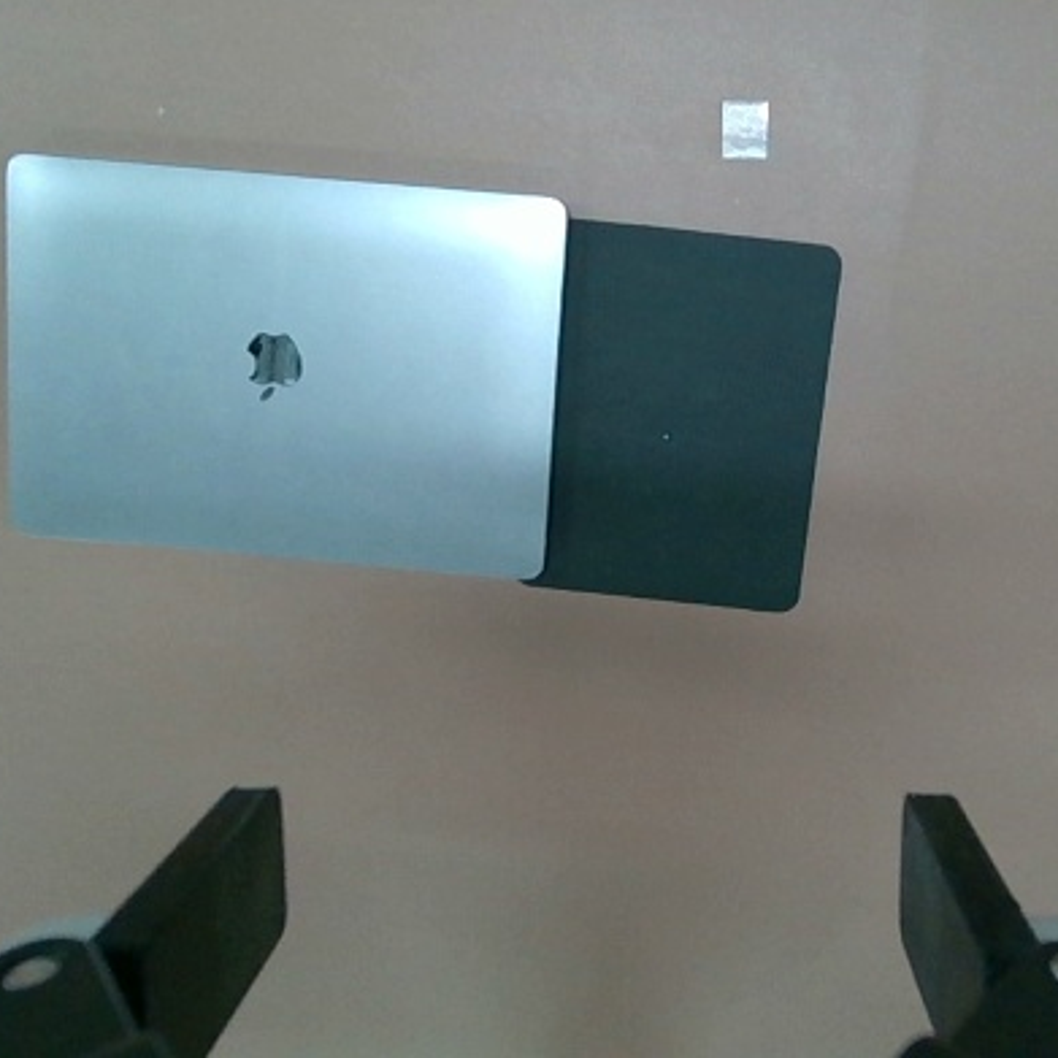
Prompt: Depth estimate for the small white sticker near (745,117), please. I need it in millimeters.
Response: 557

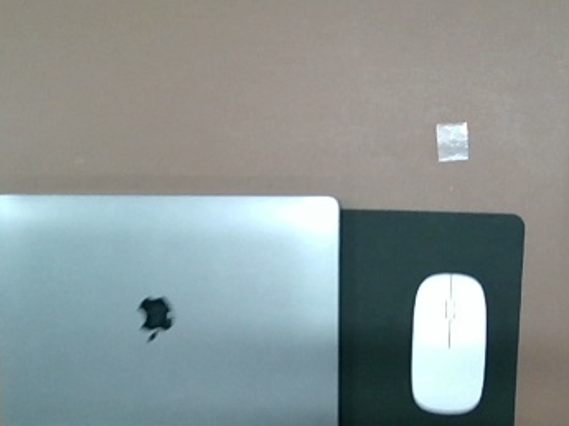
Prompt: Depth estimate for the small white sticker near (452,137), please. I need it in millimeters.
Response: 509

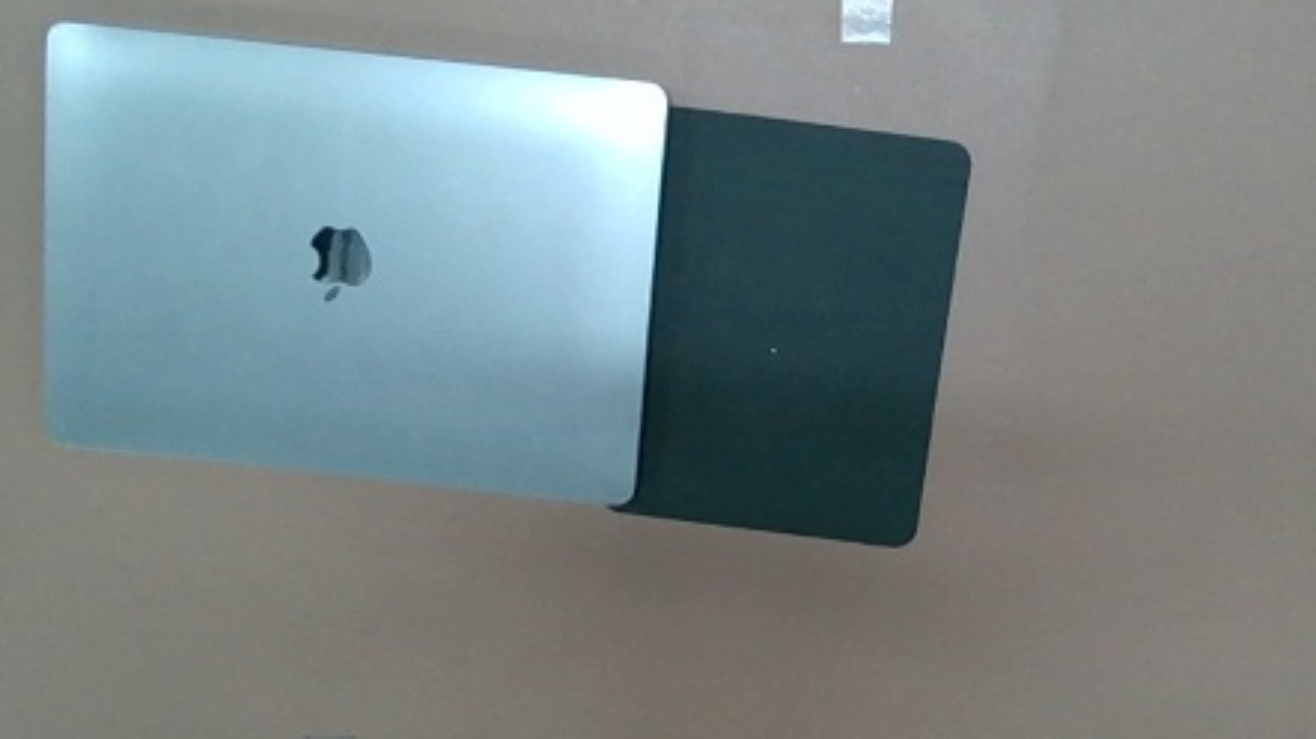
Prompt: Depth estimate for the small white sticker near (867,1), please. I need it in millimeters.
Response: 552

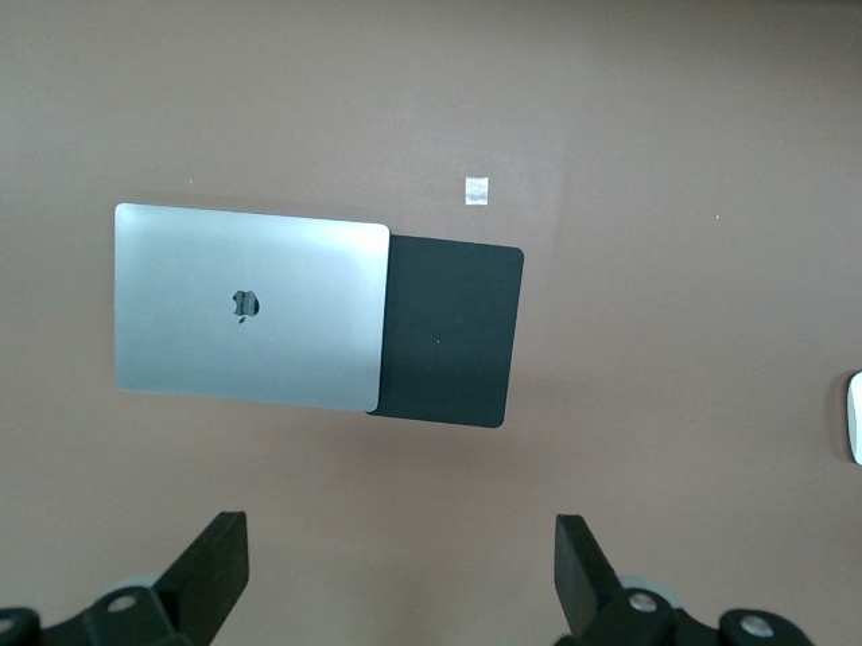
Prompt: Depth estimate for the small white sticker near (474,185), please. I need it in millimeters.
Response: 567

